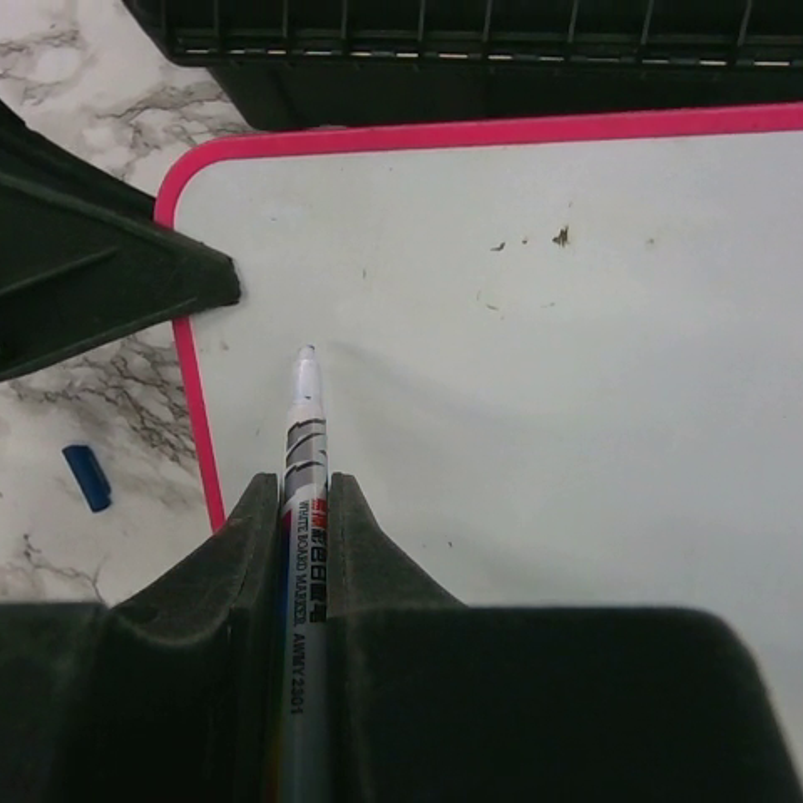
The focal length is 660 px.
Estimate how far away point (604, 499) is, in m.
0.20
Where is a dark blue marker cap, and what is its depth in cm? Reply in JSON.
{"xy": [82, 460], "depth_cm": 37.7}
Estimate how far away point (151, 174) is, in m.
0.41
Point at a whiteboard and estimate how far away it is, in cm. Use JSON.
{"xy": [594, 347], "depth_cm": 19.7}
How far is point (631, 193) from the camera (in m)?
0.18
